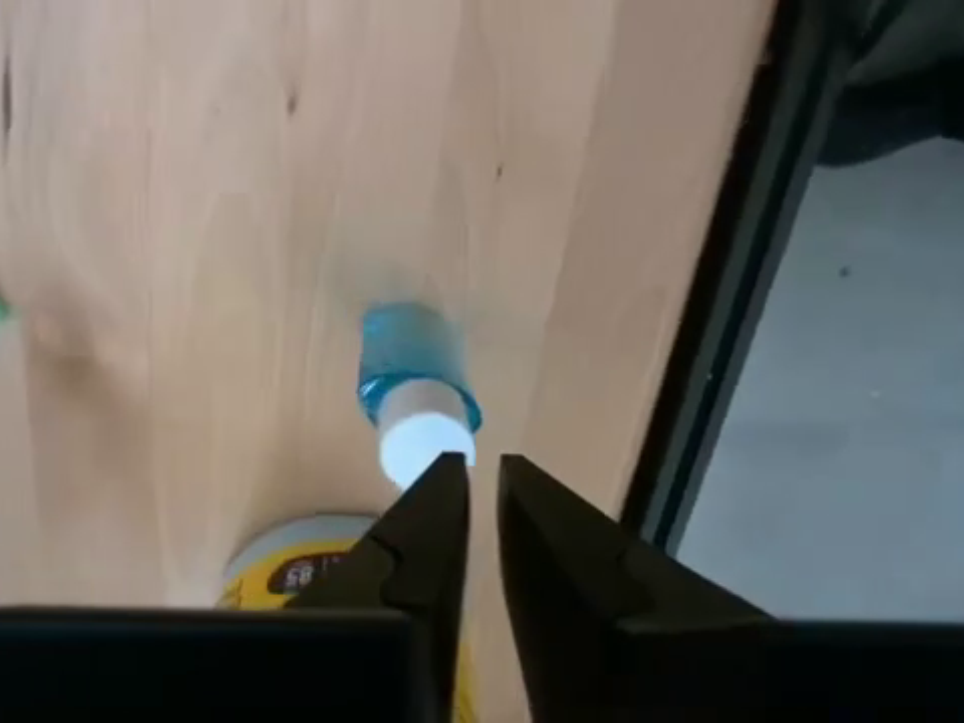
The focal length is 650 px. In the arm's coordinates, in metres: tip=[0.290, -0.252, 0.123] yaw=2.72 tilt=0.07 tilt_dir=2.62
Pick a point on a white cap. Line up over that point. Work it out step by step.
White cap: at (422, 422)
Going straight down, the gripper lands at: (439, 355)
Offset right in the image ≈ -0.007 m
Offset up in the image ≈ -0.007 m
Image right, in the arm's axes = (cos(yaw), sin(yaw)) = (cos(2.72), sin(2.72)) = (-0.912, 0.409)
Image up, in the arm's axes = (-sin(yaw), cos(yaw)) = (-0.409, -0.912)
Move = offset right × image right + offset up × image up = -0.007 × (-0.912, 0.409) + (-0.007) × (-0.409, -0.912) = (0.009, 0.004) m
Target = tip + move = (0.290, -0.252) + (0.009, 0.004) = (0.299, -0.248) m
Distance to move = √(0.009² + 0.004²) = 0.010 m
Lined up to begin with (within 0.02 m)? 0.010 < 0.02, so yes
